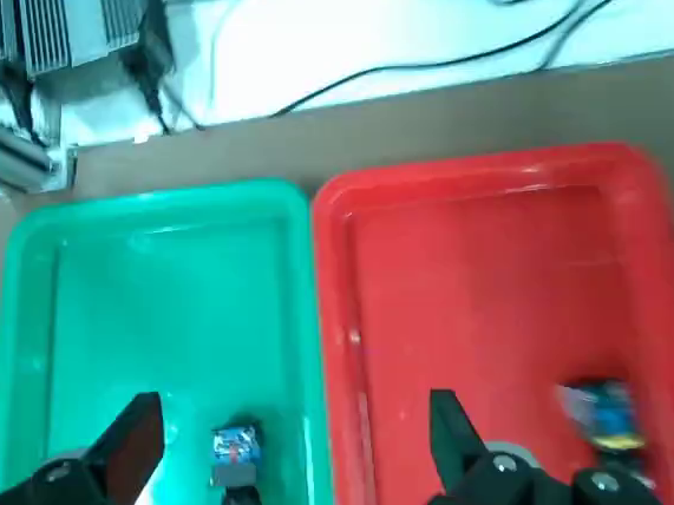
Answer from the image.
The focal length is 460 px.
Prompt: Does moving the green tray at (177, 295) to the image centre require increasing its x-coordinate?
Response: yes

Prompt: Suppose the left side of the image were blacked out. Would the green tray at (177, 295) be hidden?
Response: yes

Prompt: Suppose a sheet of paper hides the photo's left half. Would most of the red tray at (497, 279) be hidden?
Response: no

